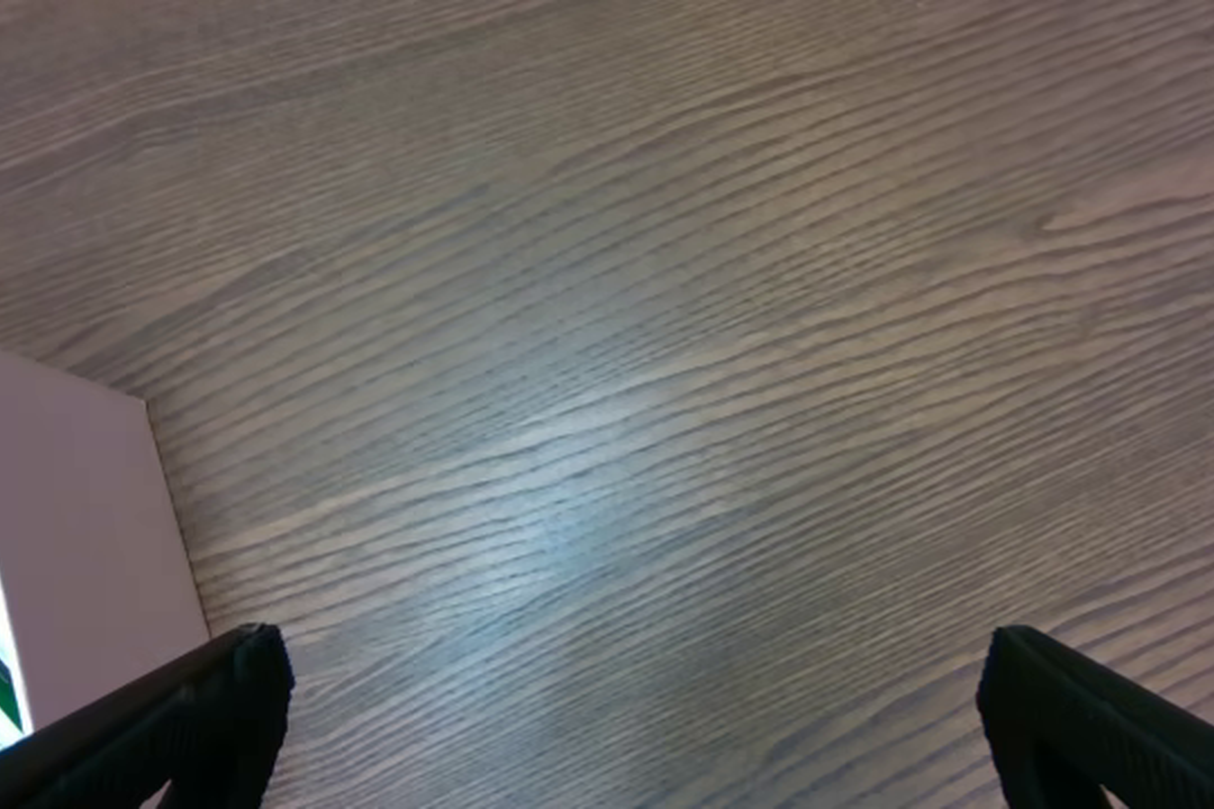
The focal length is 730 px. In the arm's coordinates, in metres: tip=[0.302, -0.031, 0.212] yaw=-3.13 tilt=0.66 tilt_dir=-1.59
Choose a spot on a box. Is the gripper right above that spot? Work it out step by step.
Box: at (32, 439)
Going straight down, the gripper lands at: (609, 602)
Gap right in the image ≈ -0.200 m
Gap up in the image ≈ 0.054 m
Image right, in the arm's axes = (cos(yaw), sin(yaw)) = (cos(-3.13), sin(-3.13)) = (-1.000, -0.012)
Image up, in the arm's axes = (-sin(yaw), cos(yaw)) = (0.012, -1.000)
Move = gap right × image right + gap up × image up = -0.200 × (-1.000, -0.012) + 0.054 × (0.012, -1.000) = (0.201, -0.052) m
Target = tip + move = (0.302, -0.031) + (0.201, -0.052) = (0.503, -0.083) m
Length of the move = √(0.201² + (-0.052)²) = 0.208 m
Lined up (within 0.02 m)? 0.208 ≥ 0.02, so no
